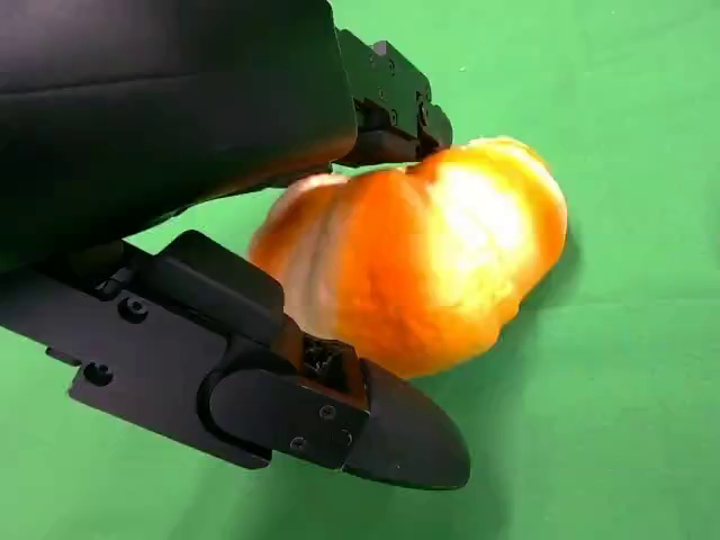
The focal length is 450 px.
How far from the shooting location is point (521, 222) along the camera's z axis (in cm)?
13.2
